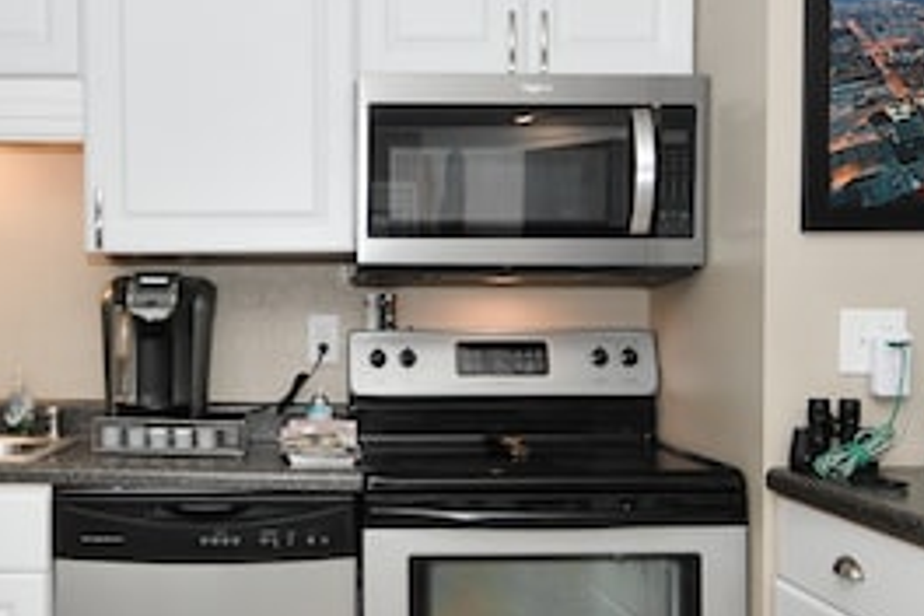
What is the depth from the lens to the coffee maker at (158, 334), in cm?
279.5
